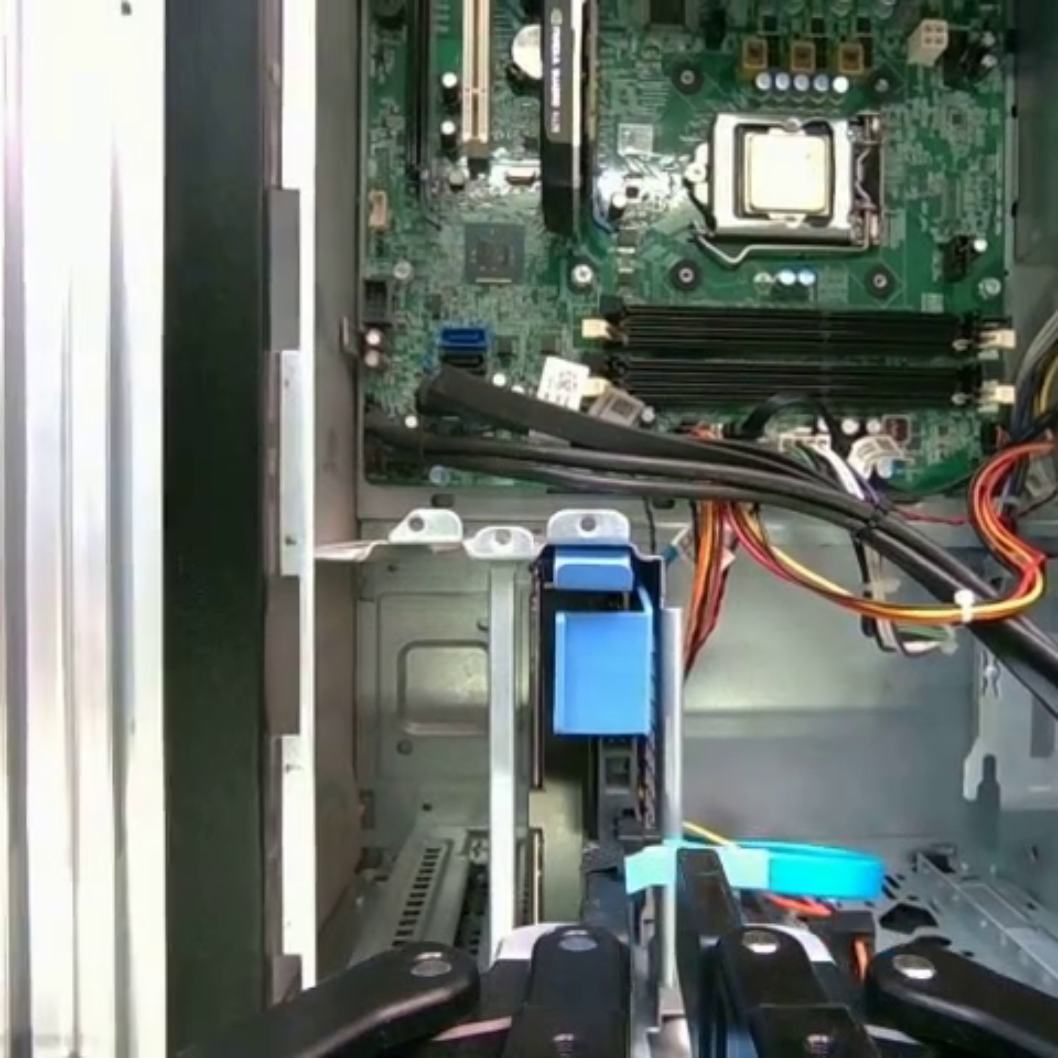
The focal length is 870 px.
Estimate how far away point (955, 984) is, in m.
0.10
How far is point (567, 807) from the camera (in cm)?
19.4
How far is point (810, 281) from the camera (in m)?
0.33
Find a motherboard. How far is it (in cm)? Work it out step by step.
Position in the image: (666, 214)
Edges: (362, 234), (1003, 244)
Span in pixels = √((1003 − 362)² + (244 − 234)²) = 641 px
Actual span ≈ 24.6 cm
Distance = focal length × actual span / span in pixels = 870 × 24.6 / 641 = 33.4 cm
